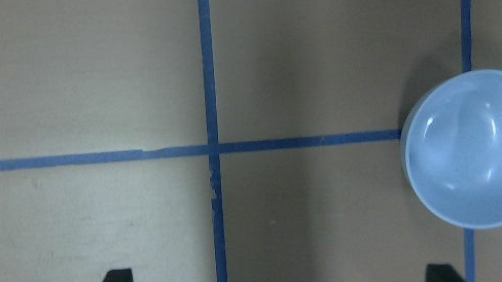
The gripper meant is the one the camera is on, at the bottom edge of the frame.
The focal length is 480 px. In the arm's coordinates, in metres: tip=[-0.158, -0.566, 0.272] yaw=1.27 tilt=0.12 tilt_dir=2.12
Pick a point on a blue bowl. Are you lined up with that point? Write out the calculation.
Blue bowl: at (481, 137)
Spot straight below the gripper: (232, 160)
Offset right in the image ≈ 0.235 m
Offset up in the image ≈ 0.016 m
Image right, in the arm's axes = (cos(yaw), sin(yaw)) = (cos(1.27), sin(1.27)) = (0.296, 0.955)
Image up, in the arm's axes = (-sin(yaw), cos(yaw)) = (-0.955, 0.296)
Move = offset right · image right + offset up · image up = 0.235 · (0.296, 0.955) + 0.016 · (-0.955, 0.296) = (0.054, 0.229) m
New position = tip + move = (-0.158, -0.566) + (0.054, 0.229) = (-0.104, -0.337) m
Length of the move = √(0.054² + 0.229²) = 0.235 m
Lined up (within 0.02 m)? 0.235 ≥ 0.02, so no
